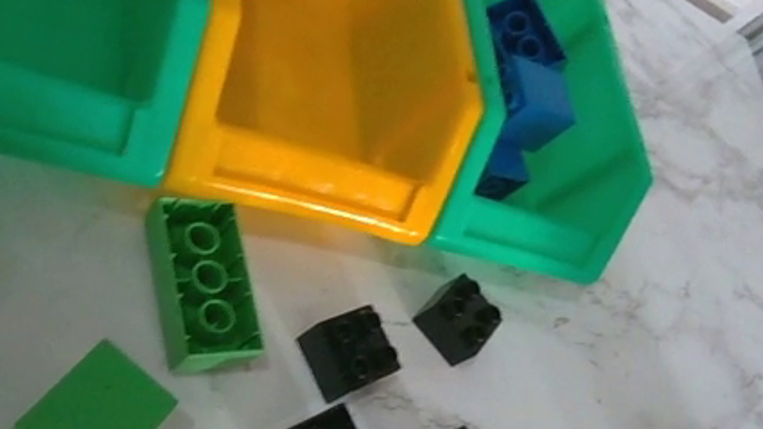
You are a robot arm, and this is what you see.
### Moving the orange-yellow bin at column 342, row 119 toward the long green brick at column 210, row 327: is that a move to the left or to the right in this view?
Left

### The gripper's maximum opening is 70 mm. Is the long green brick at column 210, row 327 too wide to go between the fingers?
No

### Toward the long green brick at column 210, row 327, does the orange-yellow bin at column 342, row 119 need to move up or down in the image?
Down

